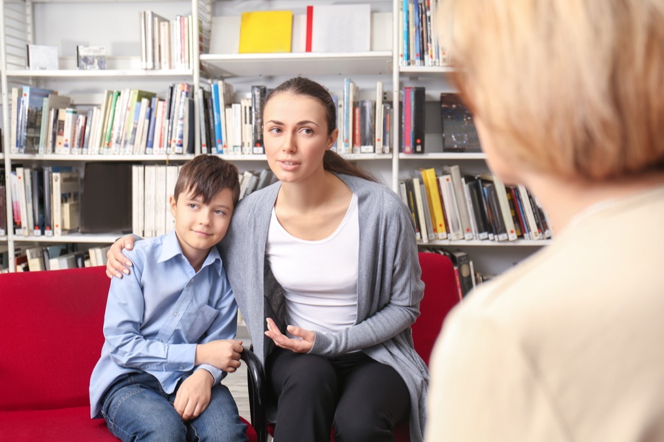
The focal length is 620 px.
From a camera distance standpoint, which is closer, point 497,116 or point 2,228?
point 497,116

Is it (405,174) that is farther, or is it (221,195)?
(405,174)

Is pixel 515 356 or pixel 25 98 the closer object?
pixel 515 356

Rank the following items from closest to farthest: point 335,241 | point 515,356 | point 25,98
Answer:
point 515,356 → point 335,241 → point 25,98

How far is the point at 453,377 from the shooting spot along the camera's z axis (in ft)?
1.36

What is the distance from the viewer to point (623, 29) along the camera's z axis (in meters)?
0.41

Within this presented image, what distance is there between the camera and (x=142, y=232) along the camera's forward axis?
321cm

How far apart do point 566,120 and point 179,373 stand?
1.33 metres

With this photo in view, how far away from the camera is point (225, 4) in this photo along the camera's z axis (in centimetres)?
343

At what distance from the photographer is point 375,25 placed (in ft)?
10.6

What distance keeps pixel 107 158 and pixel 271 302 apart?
1849 mm

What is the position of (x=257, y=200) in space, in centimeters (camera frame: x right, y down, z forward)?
(-21, -6, 173)

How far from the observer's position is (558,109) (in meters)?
0.42

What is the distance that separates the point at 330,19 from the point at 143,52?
953 mm

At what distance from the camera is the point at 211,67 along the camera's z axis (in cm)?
325

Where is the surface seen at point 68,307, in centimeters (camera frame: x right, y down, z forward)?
(-70, 23, 165)

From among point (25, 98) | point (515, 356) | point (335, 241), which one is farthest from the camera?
point (25, 98)

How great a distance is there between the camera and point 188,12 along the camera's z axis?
11.4 feet

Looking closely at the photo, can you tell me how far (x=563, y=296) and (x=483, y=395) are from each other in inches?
3.2

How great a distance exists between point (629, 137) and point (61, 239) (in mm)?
3212

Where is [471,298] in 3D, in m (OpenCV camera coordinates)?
(0.10, 0.05, 0.45)

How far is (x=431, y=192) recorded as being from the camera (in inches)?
122

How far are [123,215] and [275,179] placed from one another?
809 mm
